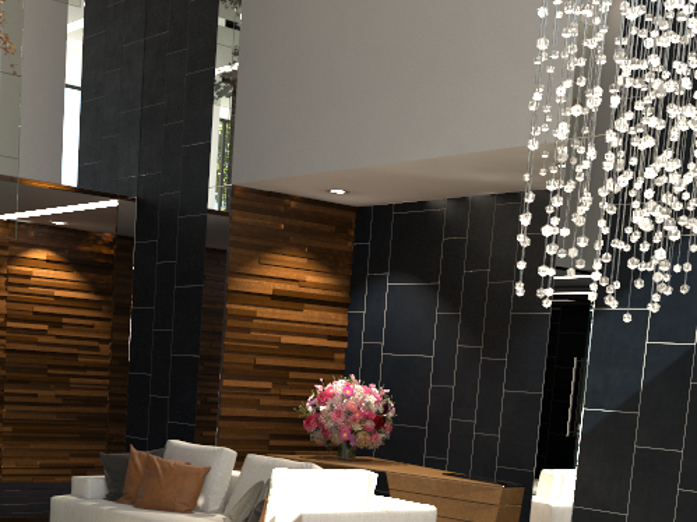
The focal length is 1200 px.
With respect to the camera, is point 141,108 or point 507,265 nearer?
point 507,265

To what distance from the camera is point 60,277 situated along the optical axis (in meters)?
13.4

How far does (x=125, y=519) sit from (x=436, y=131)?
3164mm

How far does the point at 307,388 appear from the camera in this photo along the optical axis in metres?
10.1

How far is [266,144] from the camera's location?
941 cm

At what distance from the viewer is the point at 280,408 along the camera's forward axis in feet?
32.6

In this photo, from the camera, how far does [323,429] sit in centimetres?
930

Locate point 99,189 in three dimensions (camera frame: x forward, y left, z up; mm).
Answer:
(10456, 2094, 592)

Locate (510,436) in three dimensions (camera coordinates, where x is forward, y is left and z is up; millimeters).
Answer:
(8963, -1202, -1279)

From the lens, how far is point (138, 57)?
10.8 metres

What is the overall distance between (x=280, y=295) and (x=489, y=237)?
1746 mm

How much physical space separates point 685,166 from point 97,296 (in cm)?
838

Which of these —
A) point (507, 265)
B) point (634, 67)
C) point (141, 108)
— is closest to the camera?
point (634, 67)

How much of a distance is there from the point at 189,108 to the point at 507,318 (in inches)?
124

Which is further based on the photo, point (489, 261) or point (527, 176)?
point (489, 261)

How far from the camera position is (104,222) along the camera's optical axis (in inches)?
503

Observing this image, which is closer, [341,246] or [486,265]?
[486,265]

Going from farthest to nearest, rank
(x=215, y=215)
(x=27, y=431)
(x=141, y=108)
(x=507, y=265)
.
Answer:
(x=27, y=431)
(x=141, y=108)
(x=215, y=215)
(x=507, y=265)

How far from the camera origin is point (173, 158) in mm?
10329

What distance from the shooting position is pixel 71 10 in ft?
34.0

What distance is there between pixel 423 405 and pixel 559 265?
2738mm

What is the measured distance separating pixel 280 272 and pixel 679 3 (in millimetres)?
5270

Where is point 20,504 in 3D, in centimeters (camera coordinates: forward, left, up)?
(1097, 308, -222)
